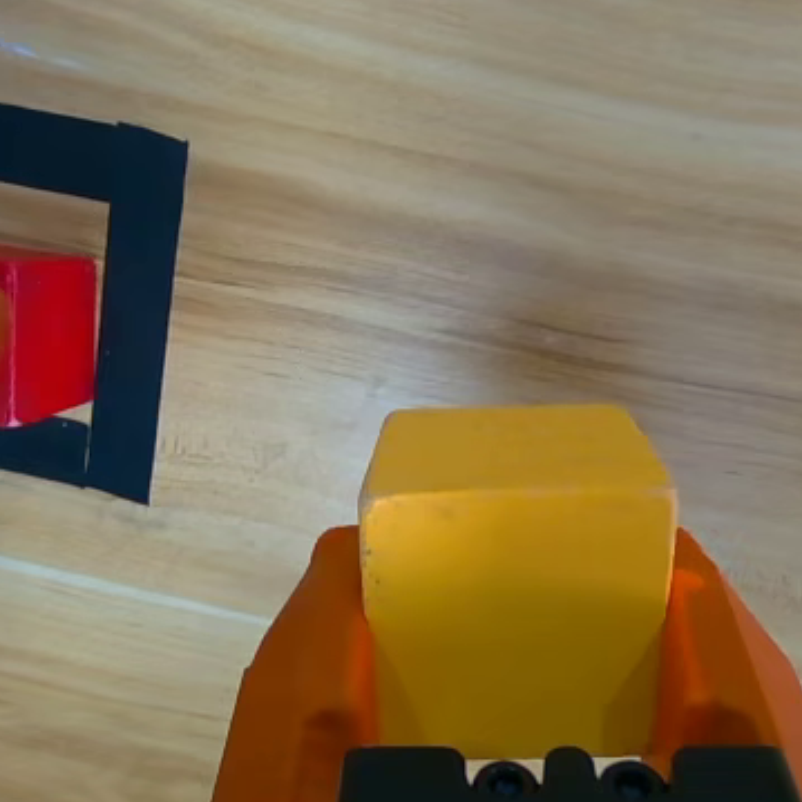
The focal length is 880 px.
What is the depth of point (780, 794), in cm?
7.8
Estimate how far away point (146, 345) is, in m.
0.246
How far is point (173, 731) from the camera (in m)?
0.281
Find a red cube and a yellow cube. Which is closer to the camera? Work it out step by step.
Red cube: at (45, 371), depth ≈ 22.6 cm
Yellow cube: at (517, 523), depth ≈ 11.3 cm
Depths: 11.3 < 22.6
Closer to the camera: yellow cube
